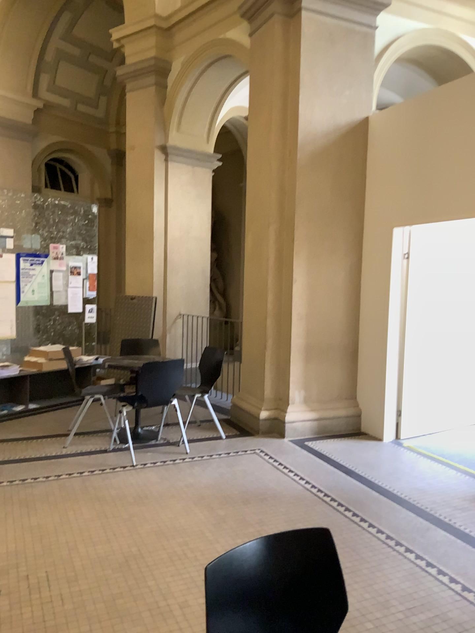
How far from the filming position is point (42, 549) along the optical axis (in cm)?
282

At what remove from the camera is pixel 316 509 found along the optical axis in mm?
3412

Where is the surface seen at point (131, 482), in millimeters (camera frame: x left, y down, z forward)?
(766, 1195, 3748)

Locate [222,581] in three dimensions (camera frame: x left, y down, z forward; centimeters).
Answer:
(4, 64, 127)

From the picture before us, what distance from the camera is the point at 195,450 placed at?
4.50 meters

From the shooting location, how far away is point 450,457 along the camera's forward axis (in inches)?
169

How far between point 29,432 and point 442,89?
460cm

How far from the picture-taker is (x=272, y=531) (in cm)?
313

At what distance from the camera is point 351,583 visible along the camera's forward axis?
2.57 meters

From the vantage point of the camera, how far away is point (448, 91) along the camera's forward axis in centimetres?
422

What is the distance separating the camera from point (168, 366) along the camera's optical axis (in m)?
4.22

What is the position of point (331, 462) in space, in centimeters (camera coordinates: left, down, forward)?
(-76, 121, 428)

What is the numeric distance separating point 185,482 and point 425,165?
3222mm

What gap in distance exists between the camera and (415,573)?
8.77ft

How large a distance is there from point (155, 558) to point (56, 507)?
36.3 inches

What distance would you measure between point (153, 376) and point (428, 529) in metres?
2.25
